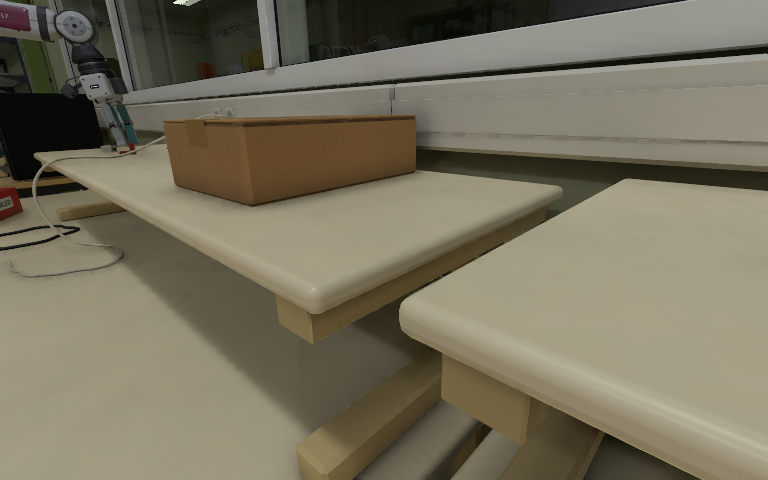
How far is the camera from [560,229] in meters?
0.251

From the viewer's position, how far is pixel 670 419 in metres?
0.101

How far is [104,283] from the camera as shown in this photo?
691 millimetres

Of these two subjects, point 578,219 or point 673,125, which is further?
point 673,125

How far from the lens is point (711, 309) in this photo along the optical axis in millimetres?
149

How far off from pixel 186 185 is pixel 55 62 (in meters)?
3.354

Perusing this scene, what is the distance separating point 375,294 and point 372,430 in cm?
12.7

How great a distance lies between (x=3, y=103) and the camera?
1.561 metres

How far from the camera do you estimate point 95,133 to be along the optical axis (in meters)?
1.800

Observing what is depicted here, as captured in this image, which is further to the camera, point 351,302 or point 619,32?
point 619,32

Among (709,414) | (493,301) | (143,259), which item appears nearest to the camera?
(709,414)

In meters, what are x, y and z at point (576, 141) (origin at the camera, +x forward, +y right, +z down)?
(0.463, 0.236, -0.121)

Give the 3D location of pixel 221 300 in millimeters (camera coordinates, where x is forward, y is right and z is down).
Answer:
(620, -267, 99)

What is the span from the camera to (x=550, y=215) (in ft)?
1.827

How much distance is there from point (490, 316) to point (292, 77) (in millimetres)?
869

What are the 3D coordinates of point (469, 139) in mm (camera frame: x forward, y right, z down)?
(562, 127, -150)

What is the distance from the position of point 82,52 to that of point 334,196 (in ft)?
2.743

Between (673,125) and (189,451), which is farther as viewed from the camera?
(673,125)

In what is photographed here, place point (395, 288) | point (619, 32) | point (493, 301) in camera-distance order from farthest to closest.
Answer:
point (619, 32)
point (395, 288)
point (493, 301)

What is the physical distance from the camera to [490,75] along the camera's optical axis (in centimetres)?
56.7

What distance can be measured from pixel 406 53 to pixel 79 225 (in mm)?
1027

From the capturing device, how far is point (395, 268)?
26.0cm

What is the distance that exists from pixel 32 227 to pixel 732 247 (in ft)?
4.620
